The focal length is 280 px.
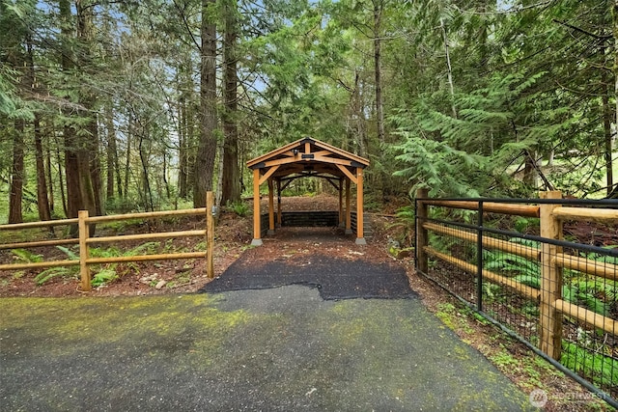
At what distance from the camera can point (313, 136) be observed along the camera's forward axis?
9.99 meters

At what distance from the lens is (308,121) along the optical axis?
9.22 metres

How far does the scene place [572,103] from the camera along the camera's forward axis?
15.3 ft

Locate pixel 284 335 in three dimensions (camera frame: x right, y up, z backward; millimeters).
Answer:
(-241, -1266, -2781)

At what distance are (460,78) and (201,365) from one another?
7.21 meters

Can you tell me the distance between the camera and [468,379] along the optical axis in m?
2.07

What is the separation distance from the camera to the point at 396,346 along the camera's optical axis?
100 inches

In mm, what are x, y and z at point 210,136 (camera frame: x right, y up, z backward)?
(-2777, 1970, -8055)

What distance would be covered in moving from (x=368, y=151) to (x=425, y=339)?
10915 millimetres

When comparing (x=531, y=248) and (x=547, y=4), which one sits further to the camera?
(x=547, y=4)

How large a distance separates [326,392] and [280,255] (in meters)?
4.27

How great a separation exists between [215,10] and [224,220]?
5.66 m

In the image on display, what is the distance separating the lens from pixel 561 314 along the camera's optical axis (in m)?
2.16

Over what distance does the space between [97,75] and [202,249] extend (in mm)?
4208

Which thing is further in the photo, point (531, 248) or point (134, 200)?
point (134, 200)

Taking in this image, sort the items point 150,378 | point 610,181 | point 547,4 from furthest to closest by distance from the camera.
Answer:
point 610,181, point 547,4, point 150,378

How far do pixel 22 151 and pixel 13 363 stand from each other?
30.1ft

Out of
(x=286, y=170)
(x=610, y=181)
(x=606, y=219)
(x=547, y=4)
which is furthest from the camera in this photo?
(x=286, y=170)

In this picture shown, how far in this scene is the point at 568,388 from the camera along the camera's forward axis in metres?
1.92

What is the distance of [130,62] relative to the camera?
5.88 m

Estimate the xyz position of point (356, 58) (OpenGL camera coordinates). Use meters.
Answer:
(2.30, 7.10, -13.66)

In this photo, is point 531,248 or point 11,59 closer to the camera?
point 531,248

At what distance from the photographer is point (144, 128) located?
6379 mm
